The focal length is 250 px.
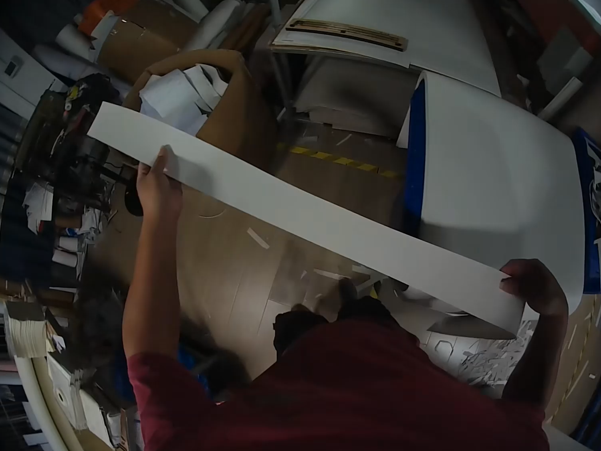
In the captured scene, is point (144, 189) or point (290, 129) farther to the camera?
point (290, 129)

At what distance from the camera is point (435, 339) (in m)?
1.254

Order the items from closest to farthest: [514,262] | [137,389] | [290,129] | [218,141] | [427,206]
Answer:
[137,389] < [514,262] < [427,206] < [218,141] < [290,129]

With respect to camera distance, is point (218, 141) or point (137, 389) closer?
point (137, 389)

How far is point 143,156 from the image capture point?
0.355 meters

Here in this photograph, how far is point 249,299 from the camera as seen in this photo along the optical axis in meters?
1.435

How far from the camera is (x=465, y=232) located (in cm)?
42.8

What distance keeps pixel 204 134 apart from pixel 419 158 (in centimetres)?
74.1

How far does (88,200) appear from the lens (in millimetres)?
1732

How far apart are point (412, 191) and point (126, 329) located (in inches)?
24.22

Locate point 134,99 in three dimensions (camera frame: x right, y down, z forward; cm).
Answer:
(-95.9, -71.4, 103.0)

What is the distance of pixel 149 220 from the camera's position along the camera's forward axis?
31.9 cm

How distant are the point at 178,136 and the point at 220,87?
878 mm

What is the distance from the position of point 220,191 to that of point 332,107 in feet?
3.657

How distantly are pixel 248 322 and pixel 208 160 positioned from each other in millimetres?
1280

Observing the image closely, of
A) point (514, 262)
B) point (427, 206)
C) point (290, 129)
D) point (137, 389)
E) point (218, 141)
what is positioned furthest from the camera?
point (290, 129)

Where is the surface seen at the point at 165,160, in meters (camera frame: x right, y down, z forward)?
(-0.229, -0.110, 0.362)

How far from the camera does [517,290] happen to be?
0.811ft

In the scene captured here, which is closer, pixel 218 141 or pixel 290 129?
pixel 218 141

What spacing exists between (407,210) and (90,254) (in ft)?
7.921

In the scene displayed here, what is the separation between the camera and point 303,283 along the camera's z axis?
1420 mm

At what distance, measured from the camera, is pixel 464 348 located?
116.4 cm

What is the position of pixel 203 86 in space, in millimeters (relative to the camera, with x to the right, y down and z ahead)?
(-507, -712, 1051)
